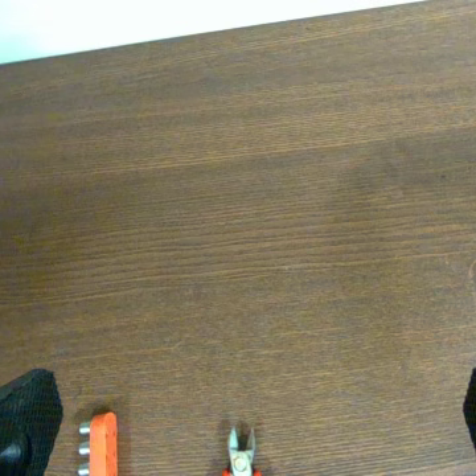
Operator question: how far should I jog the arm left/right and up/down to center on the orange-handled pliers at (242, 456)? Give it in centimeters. left by 1.4 cm, then down by 17.6 cm
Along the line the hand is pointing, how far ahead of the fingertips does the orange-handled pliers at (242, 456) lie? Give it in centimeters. approx. 11.6 cm
